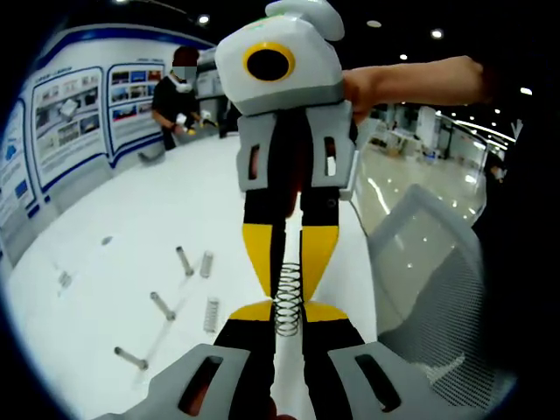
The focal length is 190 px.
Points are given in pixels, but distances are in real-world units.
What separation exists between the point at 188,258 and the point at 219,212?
0.160m

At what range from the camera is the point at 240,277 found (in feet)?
0.914

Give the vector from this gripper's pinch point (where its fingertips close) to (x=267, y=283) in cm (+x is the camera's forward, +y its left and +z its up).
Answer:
(-0.9, 1.3, 1.7)

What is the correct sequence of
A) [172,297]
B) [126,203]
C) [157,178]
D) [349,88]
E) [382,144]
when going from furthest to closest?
[382,144] > [157,178] > [126,203] > [172,297] > [349,88]

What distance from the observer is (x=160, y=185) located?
0.580 meters

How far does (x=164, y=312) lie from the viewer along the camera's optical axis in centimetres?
18.5

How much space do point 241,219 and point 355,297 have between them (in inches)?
11.38

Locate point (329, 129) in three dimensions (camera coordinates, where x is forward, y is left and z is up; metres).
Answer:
(0.105, -0.029, 0.053)

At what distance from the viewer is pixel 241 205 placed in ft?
1.540

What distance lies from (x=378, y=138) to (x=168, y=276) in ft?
20.014

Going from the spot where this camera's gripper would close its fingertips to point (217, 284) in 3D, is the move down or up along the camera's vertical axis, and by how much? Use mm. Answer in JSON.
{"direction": "down", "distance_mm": 51}

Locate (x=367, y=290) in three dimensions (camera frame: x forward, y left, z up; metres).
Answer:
(0.260, -0.135, -0.122)

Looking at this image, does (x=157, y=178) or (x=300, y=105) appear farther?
(x=157, y=178)

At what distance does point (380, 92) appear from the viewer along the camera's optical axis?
0.146m

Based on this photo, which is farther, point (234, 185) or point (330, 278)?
point (234, 185)

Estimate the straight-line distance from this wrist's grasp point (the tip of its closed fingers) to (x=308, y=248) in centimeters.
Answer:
4.4

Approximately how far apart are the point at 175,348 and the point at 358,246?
36.2 centimetres

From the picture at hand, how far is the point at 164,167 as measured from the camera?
764 millimetres

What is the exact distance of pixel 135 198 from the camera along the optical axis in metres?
0.491

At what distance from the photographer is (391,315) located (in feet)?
0.741

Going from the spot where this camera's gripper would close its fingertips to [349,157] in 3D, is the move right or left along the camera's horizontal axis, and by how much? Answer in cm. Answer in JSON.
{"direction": "right", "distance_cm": 3.5}

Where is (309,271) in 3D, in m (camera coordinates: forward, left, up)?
(0.100, -0.015, -0.032)

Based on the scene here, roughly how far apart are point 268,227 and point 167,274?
0.267 m

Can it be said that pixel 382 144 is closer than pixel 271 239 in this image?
No

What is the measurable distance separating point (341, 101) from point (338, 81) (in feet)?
0.062

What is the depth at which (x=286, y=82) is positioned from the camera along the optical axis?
3.42 inches

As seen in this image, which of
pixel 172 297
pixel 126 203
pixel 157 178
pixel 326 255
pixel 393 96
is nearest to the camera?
pixel 326 255
